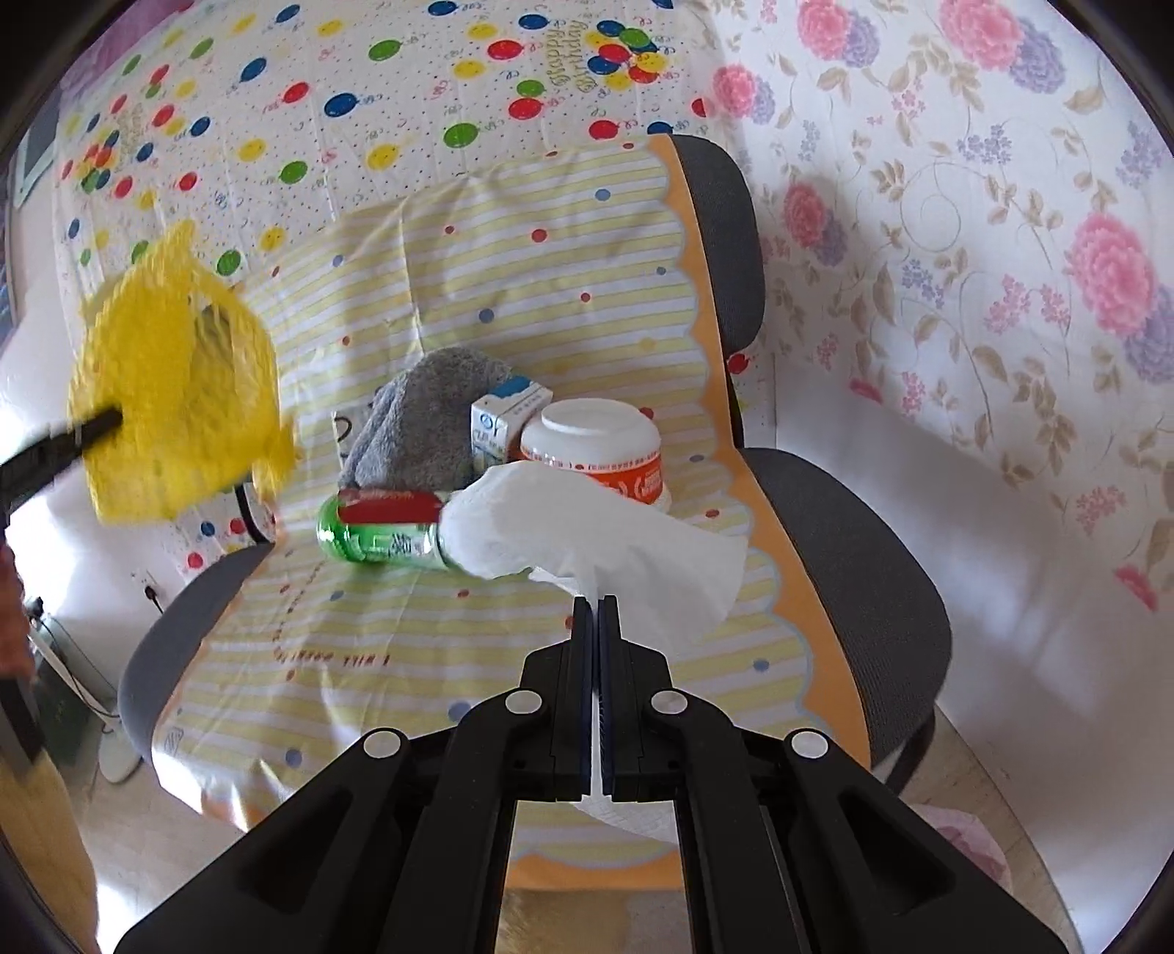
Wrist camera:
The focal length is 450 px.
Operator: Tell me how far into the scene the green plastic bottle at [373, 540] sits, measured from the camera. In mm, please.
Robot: 349
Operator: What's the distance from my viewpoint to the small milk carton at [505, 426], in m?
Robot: 0.358
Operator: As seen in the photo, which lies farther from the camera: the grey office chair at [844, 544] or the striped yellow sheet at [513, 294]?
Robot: striped yellow sheet
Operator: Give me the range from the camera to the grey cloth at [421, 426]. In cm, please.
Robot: 38.7
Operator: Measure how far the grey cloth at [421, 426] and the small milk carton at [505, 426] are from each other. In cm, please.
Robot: 9.0
